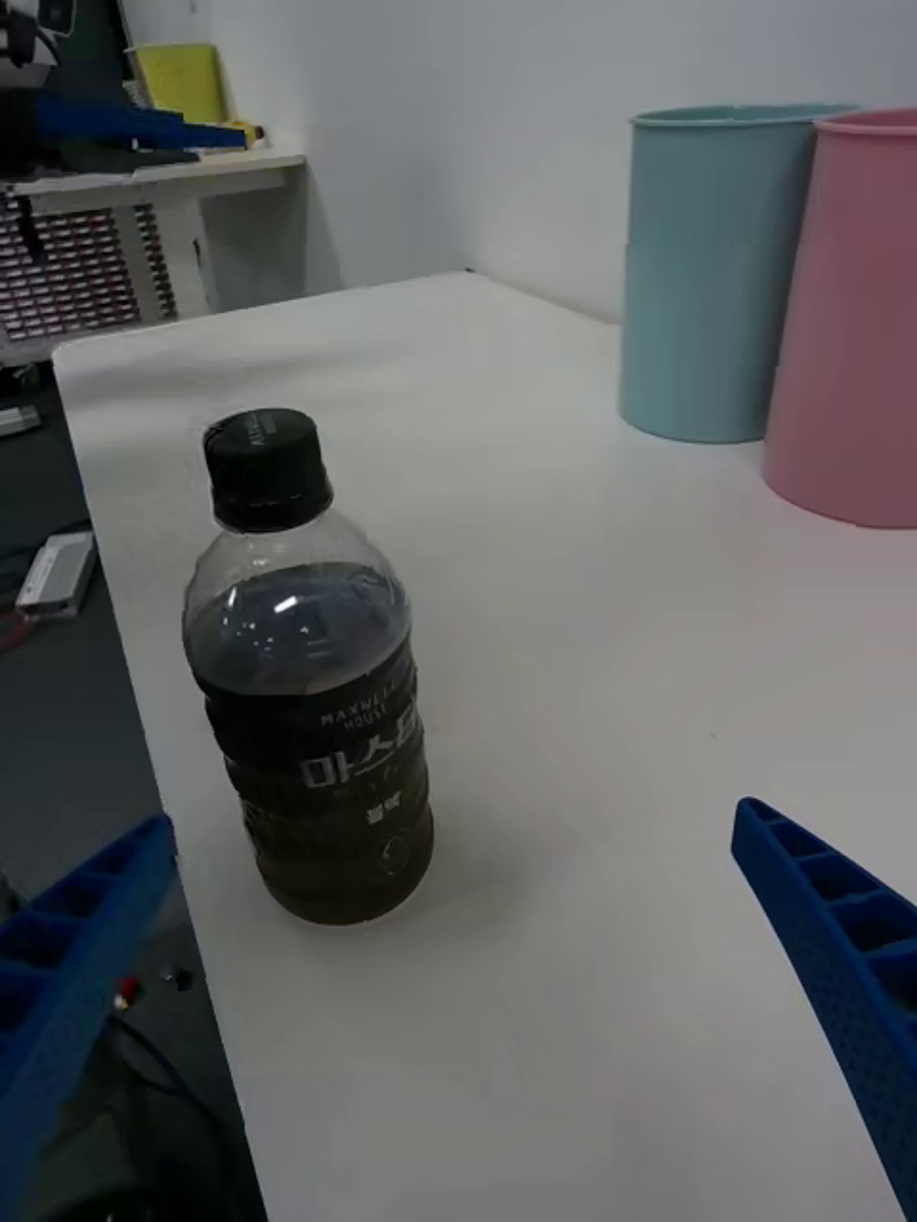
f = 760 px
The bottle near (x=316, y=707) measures 6 cm across.
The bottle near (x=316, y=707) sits 21 cm from the camera.
